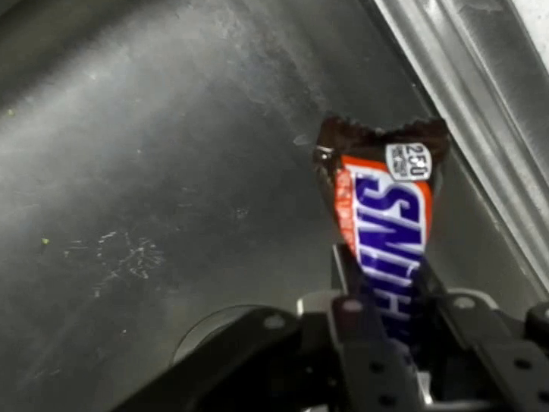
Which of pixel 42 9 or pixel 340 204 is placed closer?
pixel 340 204

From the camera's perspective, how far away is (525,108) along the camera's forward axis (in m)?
0.25

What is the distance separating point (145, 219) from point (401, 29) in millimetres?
206

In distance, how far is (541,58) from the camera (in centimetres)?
25.2

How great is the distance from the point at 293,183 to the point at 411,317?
23.7 centimetres

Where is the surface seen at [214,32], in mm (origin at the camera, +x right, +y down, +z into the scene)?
(-36, -106, 342)

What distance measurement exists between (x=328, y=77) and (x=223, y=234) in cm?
12.4

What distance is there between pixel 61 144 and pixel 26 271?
0.283 feet

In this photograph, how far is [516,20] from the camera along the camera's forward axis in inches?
9.56

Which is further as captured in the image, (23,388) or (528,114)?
(23,388)

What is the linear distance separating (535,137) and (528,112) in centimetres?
1.3

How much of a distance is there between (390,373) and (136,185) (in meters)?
0.29

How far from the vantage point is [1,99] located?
33.0cm

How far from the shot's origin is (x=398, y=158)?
14.7 centimetres

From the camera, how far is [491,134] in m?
0.25

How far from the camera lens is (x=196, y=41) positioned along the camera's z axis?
0.34m

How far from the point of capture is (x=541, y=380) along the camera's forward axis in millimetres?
91

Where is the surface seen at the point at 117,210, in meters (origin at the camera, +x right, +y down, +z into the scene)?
(-0.102, 0.003, 0.359)

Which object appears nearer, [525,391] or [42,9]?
[525,391]

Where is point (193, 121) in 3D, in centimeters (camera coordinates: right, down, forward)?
(-5.1, -5.3, 35.4)

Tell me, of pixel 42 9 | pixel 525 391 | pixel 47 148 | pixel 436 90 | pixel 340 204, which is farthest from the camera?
pixel 47 148

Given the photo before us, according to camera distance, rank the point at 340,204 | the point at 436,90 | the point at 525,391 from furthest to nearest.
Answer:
the point at 436,90, the point at 340,204, the point at 525,391

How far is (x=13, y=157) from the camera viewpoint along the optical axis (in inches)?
13.37
